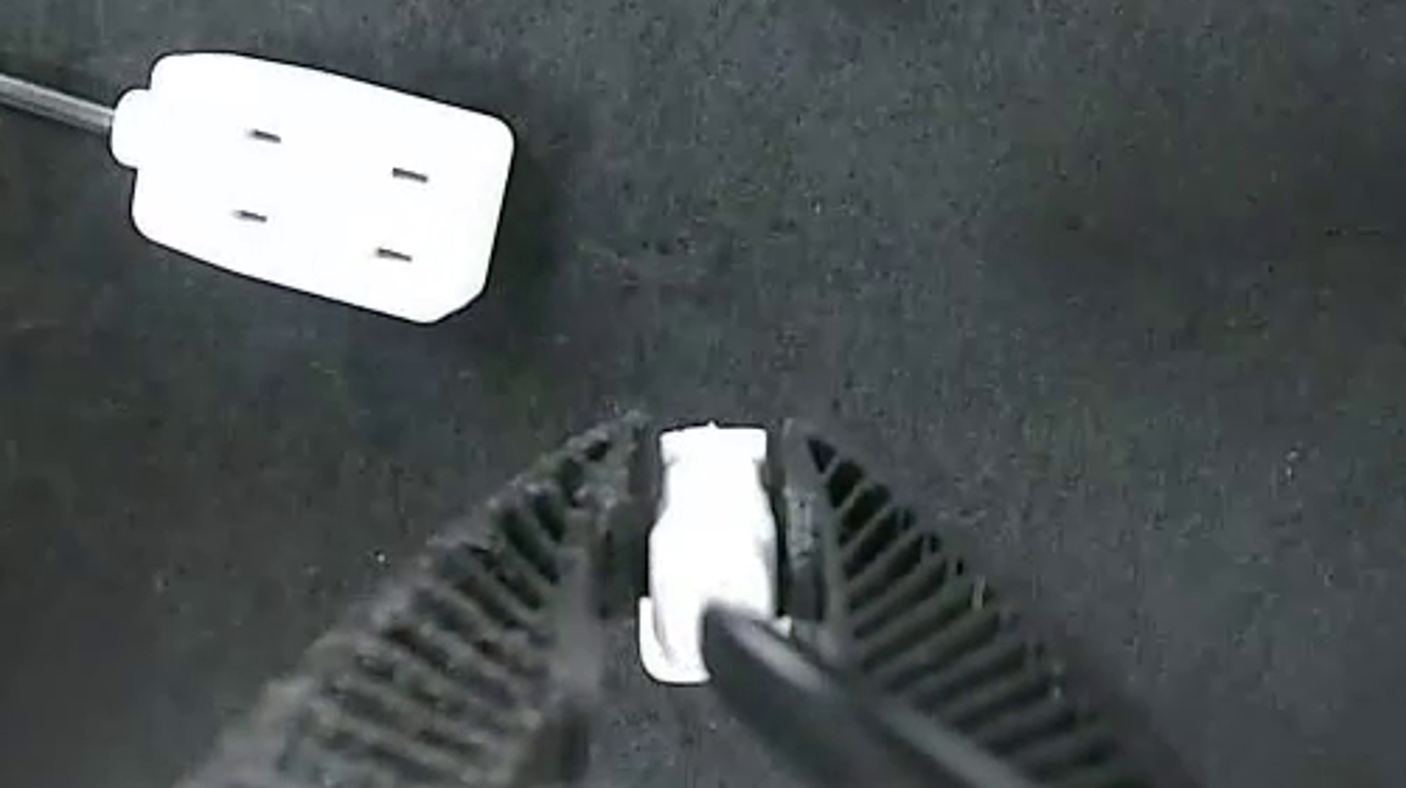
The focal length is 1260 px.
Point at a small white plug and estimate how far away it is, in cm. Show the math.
Location: (703, 534)
Opposite edges: (649, 553), (778, 553)
Apparent span = 778 - 649 = 129 px
True span ≈ 1.2 cm
Distance = focal length * true span / apparent span = 1260 * 1.2 / 129 = 11.7 cm
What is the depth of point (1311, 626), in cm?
21.4
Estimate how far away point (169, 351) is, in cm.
20.2
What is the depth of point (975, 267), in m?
0.20
